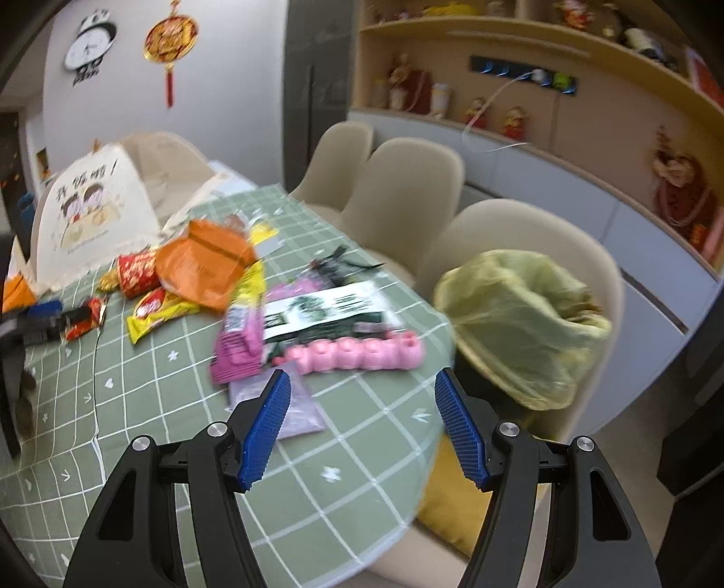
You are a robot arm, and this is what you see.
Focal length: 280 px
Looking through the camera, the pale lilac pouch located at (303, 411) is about 9.1 inches away.
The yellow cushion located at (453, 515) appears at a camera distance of 13.5 inches.
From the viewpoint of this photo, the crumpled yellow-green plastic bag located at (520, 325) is 11.0 inches away.
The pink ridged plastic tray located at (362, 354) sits 10.4 inches from the camera.
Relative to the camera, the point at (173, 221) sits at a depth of 19.5 inches.
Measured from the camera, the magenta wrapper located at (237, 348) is 9.1 inches away.
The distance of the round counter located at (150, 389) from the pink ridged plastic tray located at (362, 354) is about 9.2 inches.
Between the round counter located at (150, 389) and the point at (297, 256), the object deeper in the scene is the point at (297, 256).
